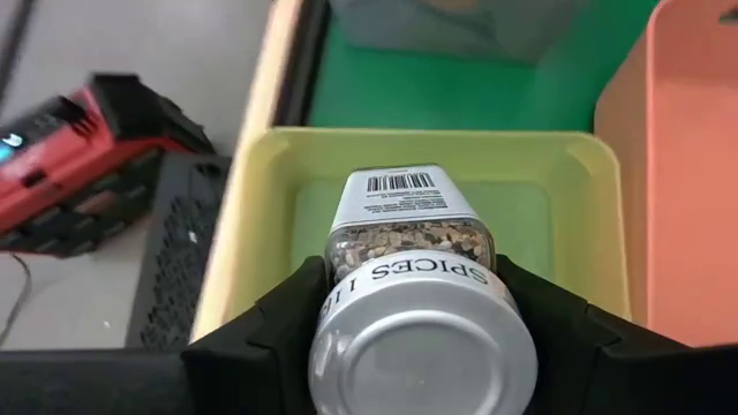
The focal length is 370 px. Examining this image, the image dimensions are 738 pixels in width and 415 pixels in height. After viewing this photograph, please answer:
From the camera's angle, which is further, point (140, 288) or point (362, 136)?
point (140, 288)

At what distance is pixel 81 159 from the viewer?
28.63 inches

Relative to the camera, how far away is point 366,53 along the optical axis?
26.2 centimetres

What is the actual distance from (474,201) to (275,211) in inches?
4.87

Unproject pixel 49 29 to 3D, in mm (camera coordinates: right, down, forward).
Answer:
(-1029, -579, 1178)

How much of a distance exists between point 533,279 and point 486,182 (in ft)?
0.525

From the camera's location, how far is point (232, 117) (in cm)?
108.9

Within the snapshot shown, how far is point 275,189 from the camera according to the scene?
21.7cm

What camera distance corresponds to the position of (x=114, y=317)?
1021mm

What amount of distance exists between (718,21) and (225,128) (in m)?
1.083

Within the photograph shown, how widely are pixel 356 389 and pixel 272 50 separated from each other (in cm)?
23.3

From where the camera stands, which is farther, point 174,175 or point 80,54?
point 80,54

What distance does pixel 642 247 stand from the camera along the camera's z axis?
0.514 feet

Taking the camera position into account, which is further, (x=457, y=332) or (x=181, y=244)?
(x=181, y=244)

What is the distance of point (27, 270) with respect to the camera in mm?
1059

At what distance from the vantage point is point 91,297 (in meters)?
1.034

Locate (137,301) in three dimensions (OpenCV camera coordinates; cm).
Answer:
(-32.6, 12.5, 51.4)

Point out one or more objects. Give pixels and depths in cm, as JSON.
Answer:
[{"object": "white-topped spice jar", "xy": [412, 287], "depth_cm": 6.9}]
